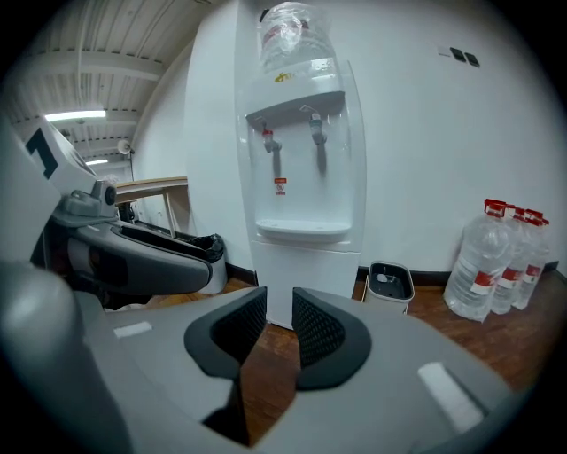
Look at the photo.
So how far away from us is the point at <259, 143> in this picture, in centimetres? 30.8 centimetres
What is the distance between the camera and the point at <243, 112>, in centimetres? 27.6 centimetres
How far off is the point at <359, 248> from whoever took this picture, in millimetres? 265 millimetres
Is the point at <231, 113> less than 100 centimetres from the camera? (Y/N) Y
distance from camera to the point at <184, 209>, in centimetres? 130.2 centimetres
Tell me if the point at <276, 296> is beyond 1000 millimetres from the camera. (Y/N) N
